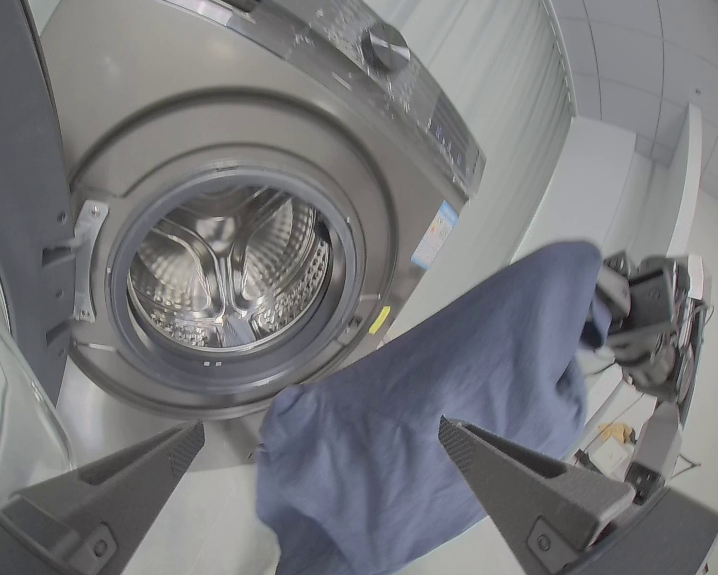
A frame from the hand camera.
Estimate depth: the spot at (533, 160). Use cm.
172.5
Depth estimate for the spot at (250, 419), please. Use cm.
39.6
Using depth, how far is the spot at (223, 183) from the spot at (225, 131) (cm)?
5.1
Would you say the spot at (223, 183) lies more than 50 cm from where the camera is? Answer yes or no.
No
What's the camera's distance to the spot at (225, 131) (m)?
0.191
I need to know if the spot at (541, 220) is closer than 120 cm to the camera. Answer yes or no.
No
